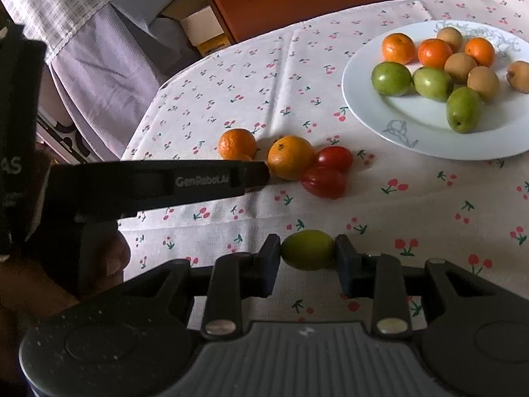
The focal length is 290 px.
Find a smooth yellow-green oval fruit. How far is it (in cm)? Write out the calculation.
Position in the image: (308, 249)
Endpoints: (307, 230), (307, 271)
Size in pixels = 271 - 230 = 41 px
Physical size ≈ 2.0 cm
Depth = focal length × physical size / size in pixels = 290 × 2.0 / 41 = 14.1 cm
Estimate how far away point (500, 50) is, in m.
0.221
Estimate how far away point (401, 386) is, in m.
0.039
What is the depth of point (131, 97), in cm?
55.5
